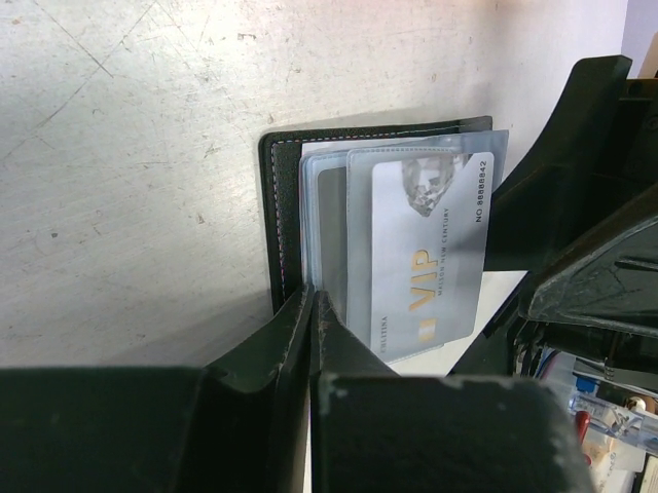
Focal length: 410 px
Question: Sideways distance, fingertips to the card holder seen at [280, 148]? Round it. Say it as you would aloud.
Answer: left by one centimetre

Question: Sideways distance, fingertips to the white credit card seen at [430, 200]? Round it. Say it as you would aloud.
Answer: right by four centimetres

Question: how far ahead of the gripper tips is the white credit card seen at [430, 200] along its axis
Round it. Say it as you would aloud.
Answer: three centimetres

